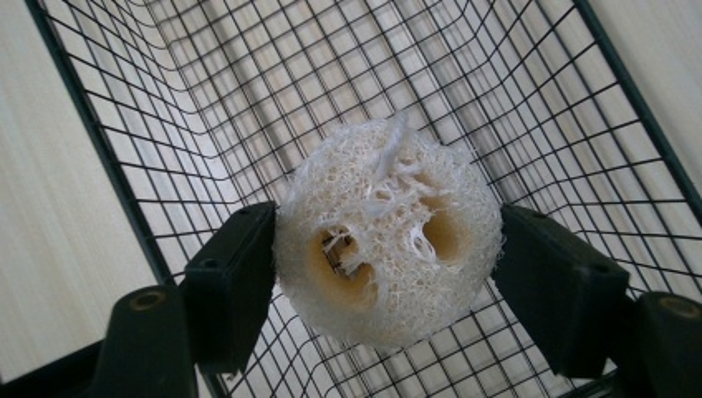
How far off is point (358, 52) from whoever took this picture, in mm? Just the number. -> 185
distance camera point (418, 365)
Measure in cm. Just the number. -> 17.9
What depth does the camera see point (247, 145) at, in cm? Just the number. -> 18.9
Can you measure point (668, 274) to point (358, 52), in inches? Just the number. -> 7.3
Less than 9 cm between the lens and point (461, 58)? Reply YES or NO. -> NO
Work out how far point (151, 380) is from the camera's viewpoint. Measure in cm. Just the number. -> 4.6
